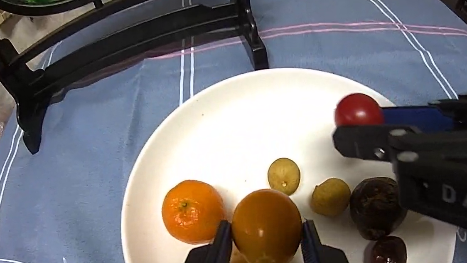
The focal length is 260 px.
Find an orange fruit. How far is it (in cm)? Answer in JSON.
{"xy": [266, 228], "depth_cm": 10.6}
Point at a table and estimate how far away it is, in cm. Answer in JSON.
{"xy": [349, 22], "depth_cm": 30.9}
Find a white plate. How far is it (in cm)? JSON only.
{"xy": [183, 130], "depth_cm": 21.4}
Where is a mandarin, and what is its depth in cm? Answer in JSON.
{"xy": [193, 212], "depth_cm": 15.9}
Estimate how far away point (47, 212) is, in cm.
19.8
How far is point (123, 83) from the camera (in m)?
0.283
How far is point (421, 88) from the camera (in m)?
0.248
